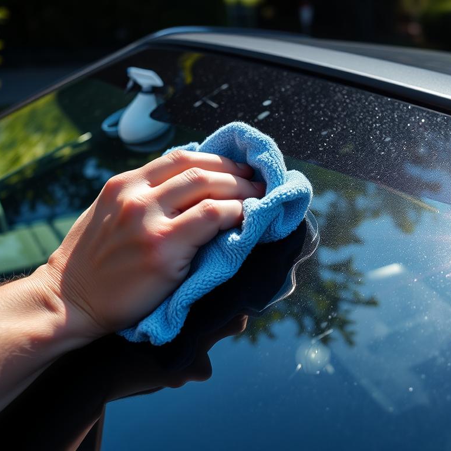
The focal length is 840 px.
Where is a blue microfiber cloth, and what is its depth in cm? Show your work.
Position in the image: (235, 239)
Endpoints: (159, 343), (279, 149)
Span in the image = √((279 - 159)² + (343 - 149)²) = 228 px
Physical span ≈ 22.3 cm
Distance = focal length · physical span / span in the image = 840 · 22.3 / 228 = 82.2 cm
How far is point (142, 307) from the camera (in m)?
0.807
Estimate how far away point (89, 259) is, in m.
0.834
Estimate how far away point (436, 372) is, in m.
0.730
